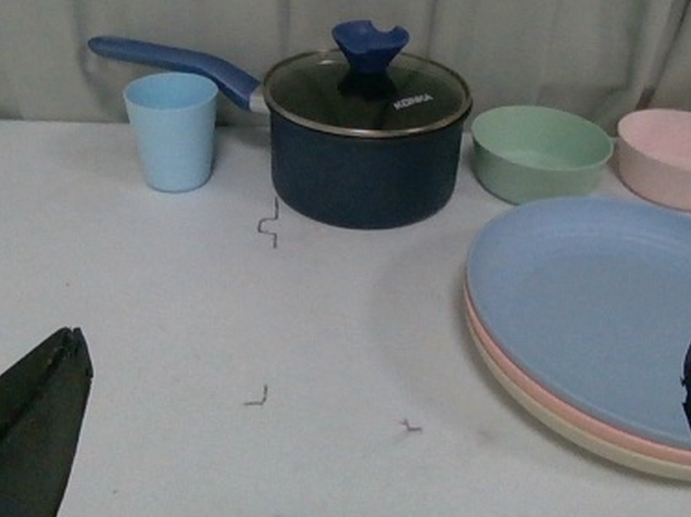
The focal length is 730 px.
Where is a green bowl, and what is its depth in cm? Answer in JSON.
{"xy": [545, 134], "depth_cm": 67.4}
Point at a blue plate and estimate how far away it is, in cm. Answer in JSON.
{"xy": [592, 290], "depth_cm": 50.1}
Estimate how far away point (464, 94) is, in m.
0.59
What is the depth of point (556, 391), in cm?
37.8
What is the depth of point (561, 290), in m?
0.50
